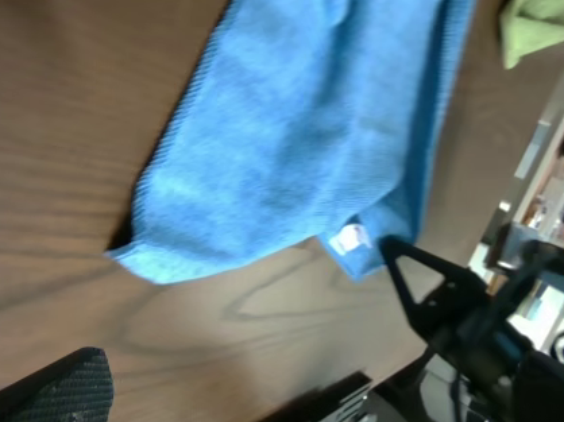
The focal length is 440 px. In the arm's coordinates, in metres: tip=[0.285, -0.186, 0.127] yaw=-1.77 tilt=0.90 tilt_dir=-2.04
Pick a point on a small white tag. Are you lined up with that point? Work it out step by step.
Small white tag: at (352, 236)
Spot straight below the gripper: (17, 156)
Gap right in the picture ≈ 0.195 m
Gap up in the picture ≈ -0.151 m
Picture right, in the arm's axes = (cos(yaw), sin(yaw)) = (cos(-1.77), sin(-1.77)) = (-0.198, -0.980)
Picture up, in the arm's axes = (-sin(yaw), cos(yaw)) = (0.980, -0.198)
Move = gap right × picture right + gap up × picture up = 0.195 × (-0.198, -0.980) + (-0.151) × (0.980, -0.198) = (-0.187, -0.161) m
New position = tip + move = (0.285, -0.186) + (-0.187, -0.161) = (0.098, -0.347) m
Distance to move = √((-0.187)² + (-0.161)²) = 0.247 m
Lined up (within 0.02 m)? 0.247 ≥ 0.02, so no
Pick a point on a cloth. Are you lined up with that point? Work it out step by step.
Cloth: at (293, 161)
Spot straight below the gripper: (17, 156)
Gap right in the picture ≈ 0.139 m
Gap up in the picture ≈ -0.060 m
Picture right, in the arm's axes = (cos(yaw), sin(yaw)) = (cos(-1.77), sin(-1.77)) = (-0.198, -0.980)
Picture up, in the arm's axes = (-sin(yaw), cos(yaw)) = (0.980, -0.198)
Move = gap right × picture right + gap up × picture up = 0.139 × (-0.198, -0.980) + (-0.060) × (0.980, -0.198) = (-0.086, -0.124) m
New position = tip + move = (0.285, -0.186) + (-0.086, -0.124) = (0.199, -0.310) m
Distance to move = √((-0.086)² + (-0.124)²) = 0.151 m
Lined up (within 0.02 m)? 0.151 ≥ 0.02, so no
